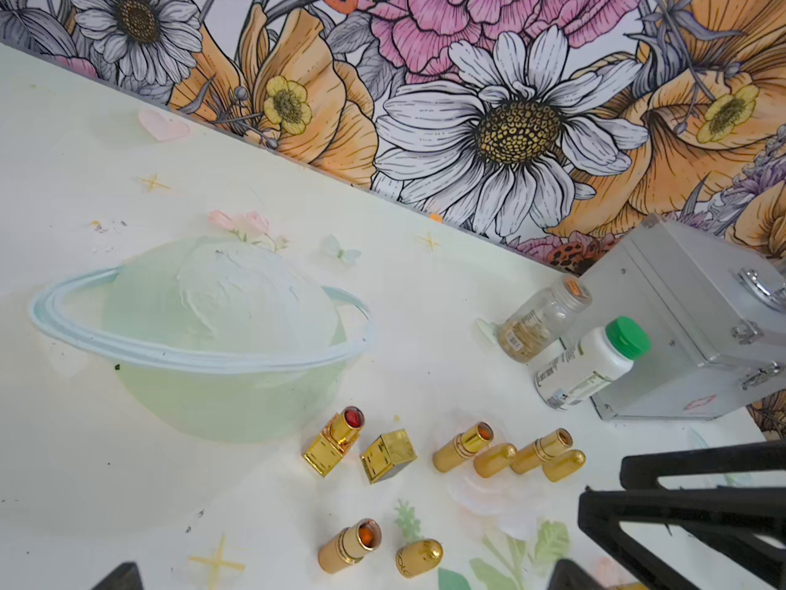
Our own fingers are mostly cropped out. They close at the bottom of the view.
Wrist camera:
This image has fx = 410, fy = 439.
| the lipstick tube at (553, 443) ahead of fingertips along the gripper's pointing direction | 220 mm |
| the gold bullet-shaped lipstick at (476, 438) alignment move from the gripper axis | right: 96 mm, down: 110 mm |
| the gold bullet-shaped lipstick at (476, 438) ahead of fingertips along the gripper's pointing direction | 193 mm |
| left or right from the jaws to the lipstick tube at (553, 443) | right |
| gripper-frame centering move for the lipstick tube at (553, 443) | right: 173 mm, down: 136 mm |
